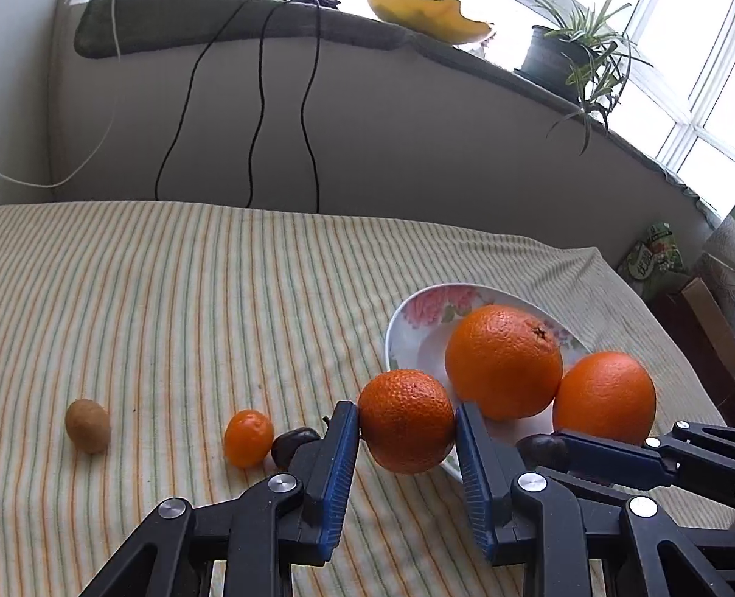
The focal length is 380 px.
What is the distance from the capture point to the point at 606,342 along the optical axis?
340mm

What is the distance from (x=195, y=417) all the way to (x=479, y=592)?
170mm

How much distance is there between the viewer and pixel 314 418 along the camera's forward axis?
19.8 centimetres

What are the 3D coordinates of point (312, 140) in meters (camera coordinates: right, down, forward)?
(-0.076, -0.206, 0.460)

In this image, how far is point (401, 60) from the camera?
0.408 meters

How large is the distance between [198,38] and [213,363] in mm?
375

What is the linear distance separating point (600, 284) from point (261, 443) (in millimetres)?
454

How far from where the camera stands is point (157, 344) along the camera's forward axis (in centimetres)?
20.0

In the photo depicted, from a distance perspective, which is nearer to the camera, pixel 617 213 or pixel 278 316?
pixel 278 316

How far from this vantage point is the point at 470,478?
0.279ft

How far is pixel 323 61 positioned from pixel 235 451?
422mm

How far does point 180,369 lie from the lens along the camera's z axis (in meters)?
0.193

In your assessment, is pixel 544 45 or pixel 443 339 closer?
pixel 443 339

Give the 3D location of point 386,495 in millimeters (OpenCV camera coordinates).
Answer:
(7, 99, 171)

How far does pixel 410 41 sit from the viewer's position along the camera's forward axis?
1.276ft

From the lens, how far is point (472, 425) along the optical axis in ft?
0.331

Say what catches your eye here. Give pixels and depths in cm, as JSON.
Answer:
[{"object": "plate", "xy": [415, 325], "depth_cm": 23.9}, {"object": "dark fruit", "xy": [543, 450], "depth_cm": 12.5}]
